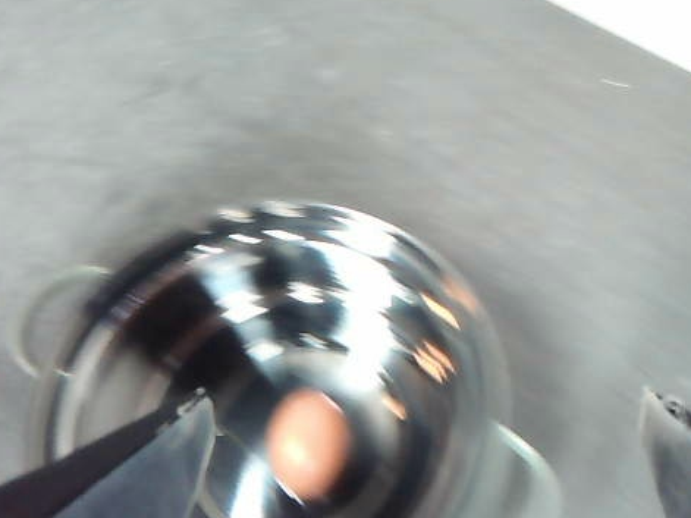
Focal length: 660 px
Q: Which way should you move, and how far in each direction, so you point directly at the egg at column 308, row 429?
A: 8.7 cm left, 17.8 cm down
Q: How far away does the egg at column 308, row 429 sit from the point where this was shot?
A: About 43.9 cm
